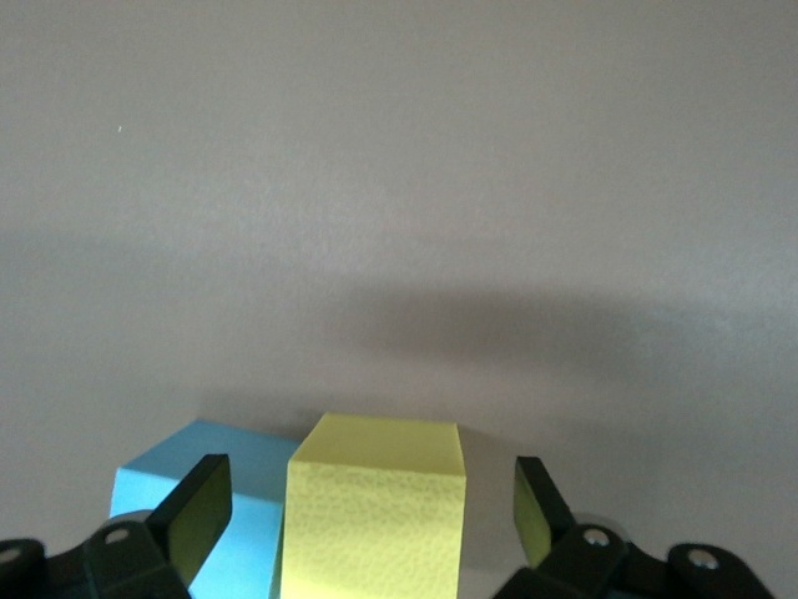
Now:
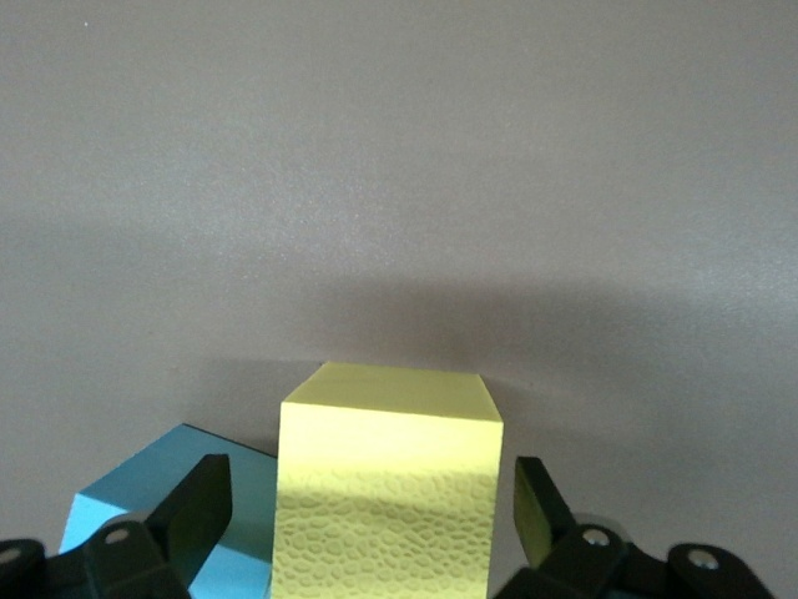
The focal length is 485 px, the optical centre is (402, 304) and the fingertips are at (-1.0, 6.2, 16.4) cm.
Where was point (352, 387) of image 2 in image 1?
[345, 441]
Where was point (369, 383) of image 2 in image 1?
[360, 436]
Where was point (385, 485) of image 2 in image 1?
[373, 528]
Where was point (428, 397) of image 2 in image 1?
[408, 451]
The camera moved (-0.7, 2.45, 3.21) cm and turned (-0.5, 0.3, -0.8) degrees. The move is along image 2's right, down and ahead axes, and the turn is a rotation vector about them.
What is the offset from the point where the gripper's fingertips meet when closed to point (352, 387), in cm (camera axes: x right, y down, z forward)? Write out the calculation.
Match in image 1: (345, 441)
Lens distortion: small
With the camera's turn undone = (345, 441) rotated by (0.5, -0.3, 0.8) degrees = (341, 436)
Shift in y = 436 - 387 = 49 px
Pixels from centre = 436 - 304 = 132 px
Depth = (focal length * move down - pixels from centre * move ahead) / shift = (485 * 2.45 - 132 * 3.21) / 49 = (1188.25 - 423.72) / 49 = 764.53 / 49 = 15.6 cm
Right of the camera = (x - centre x) * depth / focal length = (352 - 402) * 15.6 / 485 = -1.6 cm
Down from the camera = (y - centre y) * depth / focal length = (387 - 304) * 15.6 / 485 = 2.7 cm
Offset = (right, down, depth) - fingertips = (-1.6, 2.7, 15.6) - (-1.0, 6.2, 16.4) = (-0.6, -3.5, -0.8) cm
If I closed now, would that point be between the fingertips? no
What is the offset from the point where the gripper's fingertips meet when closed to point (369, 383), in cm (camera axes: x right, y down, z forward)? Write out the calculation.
Match in image 1: (360, 436)
Lens distortion: small
With the camera's turn undone = (360, 436) rotated by (0.5, -0.3, 0.8) degrees = (356, 431)
Shift in y = 431 - 383 = 48 px
Pixels from centre = 431 - 304 = 127 px
Depth = (focal length * move down - pixels from centre * move ahead) / shift = (485 * 2.45 - 127 * 3.21) / 48 = (1188.25 - 407.67) / 48 = 780.58 / 48 = 16.3 cm
Right of the camera = (x - centre x) * depth / focal length = (369 - 402) * 16.3 / 485 = -1.1 cm
Down from the camera = (y - centre y) * depth / focal length = (383 - 304) * 16.3 / 485 = 2.7 cm
Offset = (right, down, depth) - fingertips = (-1.1, 2.7, 16.3) - (-1.0, 6.2, 16.4) = (-0.1, -3.5, -0.1) cm
If I closed now, would that point be between the fingertips? no
